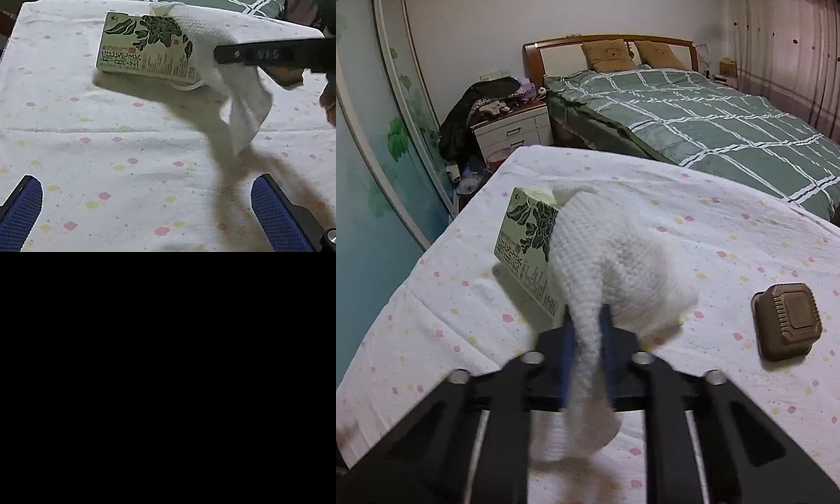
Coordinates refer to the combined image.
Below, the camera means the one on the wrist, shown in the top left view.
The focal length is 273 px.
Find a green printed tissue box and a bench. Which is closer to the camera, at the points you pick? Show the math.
Green printed tissue box: pixel (146, 49), depth ≈ 30.5 cm
Bench: pixel (102, 214), depth ≈ 20.2 cm
Comparison: 20.2 < 30.5
Closer: bench
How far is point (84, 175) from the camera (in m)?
0.226
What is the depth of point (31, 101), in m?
0.284
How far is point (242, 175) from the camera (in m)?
0.245
